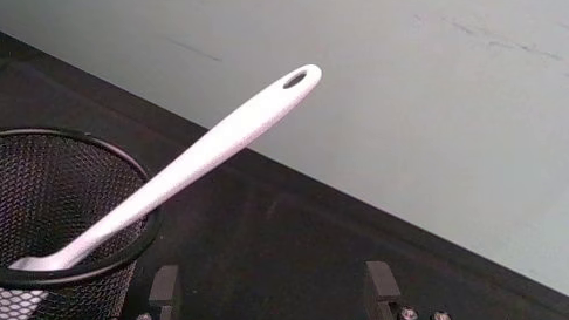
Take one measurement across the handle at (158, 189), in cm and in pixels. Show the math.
Physical size ≈ 13.1 cm
Edges: (60, 263), (319, 69)
Size in pixels = √((319 − 60)² + (263 − 69)²) = 324 px
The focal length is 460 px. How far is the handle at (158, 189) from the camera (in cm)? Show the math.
Depth = focal length × physical size ÷ size in pixels = 460 × 13.1 ÷ 324 = 18.6 cm
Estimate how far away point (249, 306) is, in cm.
29.1
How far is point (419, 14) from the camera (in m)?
0.639
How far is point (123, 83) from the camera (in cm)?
83.2
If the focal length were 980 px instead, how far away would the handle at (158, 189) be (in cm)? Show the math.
Depth = focal length × physical size ÷ size in pixels = 980 × 13.1 ÷ 324 = 39.6 cm
